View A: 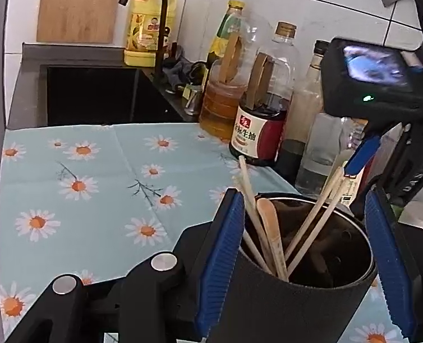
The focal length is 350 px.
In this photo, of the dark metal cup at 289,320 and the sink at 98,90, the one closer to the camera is the dark metal cup.
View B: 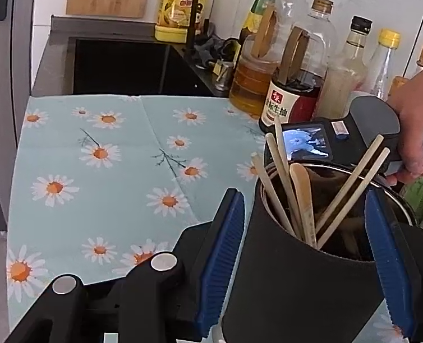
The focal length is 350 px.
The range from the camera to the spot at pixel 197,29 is 100.8 cm.
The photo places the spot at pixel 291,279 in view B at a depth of 17.9 cm.
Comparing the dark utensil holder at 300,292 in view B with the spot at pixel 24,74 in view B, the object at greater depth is the spot at pixel 24,74 in view B.
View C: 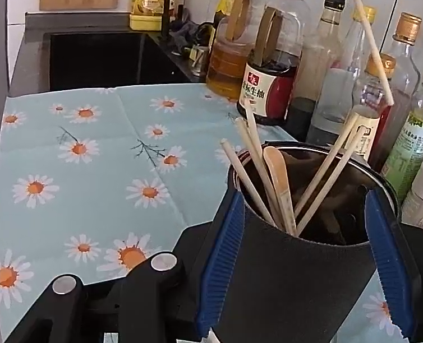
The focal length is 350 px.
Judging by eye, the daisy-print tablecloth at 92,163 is 45.1 cm from the camera.
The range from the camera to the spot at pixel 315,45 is 48.5 cm.
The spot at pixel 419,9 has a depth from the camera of 37.1 cm.
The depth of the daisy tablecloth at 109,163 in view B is 47.0 cm.
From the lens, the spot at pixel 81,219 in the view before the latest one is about 37.5 cm away.
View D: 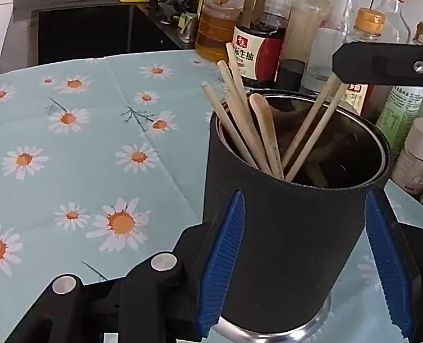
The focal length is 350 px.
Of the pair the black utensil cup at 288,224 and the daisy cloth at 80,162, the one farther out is the daisy cloth.
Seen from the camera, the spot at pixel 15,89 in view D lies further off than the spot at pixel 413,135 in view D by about 14.2 cm.
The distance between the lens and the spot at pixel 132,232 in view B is 37.6 cm.
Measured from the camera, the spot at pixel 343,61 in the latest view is 14.1 cm away.
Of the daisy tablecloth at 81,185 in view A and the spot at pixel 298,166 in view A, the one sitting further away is the spot at pixel 298,166 in view A.
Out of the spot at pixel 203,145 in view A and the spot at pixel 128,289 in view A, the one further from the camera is the spot at pixel 203,145 in view A.
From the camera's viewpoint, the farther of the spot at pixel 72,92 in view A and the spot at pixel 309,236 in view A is the spot at pixel 72,92 in view A.
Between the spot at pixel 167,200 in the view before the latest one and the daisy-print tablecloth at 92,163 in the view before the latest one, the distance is 12.1 cm.
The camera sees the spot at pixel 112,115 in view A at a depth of 107.4 cm.
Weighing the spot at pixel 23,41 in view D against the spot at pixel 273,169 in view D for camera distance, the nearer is the spot at pixel 273,169 in view D.
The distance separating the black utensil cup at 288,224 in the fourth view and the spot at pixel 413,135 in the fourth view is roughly 28.0 cm.
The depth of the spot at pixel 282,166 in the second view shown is 22.2 cm.
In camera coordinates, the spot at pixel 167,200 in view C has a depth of 41.7 cm.
